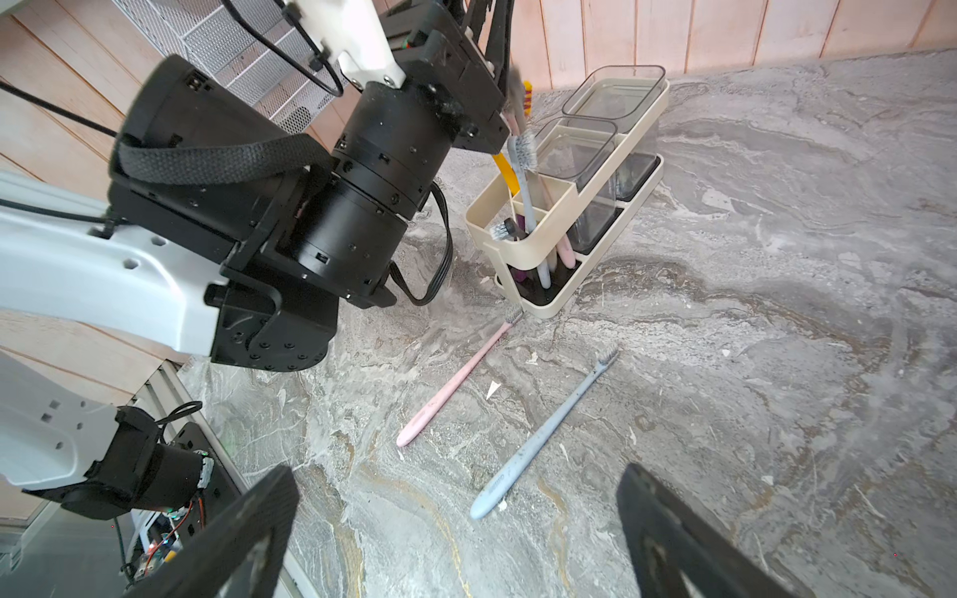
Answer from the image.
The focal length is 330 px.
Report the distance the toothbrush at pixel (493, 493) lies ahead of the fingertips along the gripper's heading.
12.0 cm ahead.
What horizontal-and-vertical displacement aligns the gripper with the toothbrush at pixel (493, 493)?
Slide 2.7 cm to the right and 17.8 cm down.
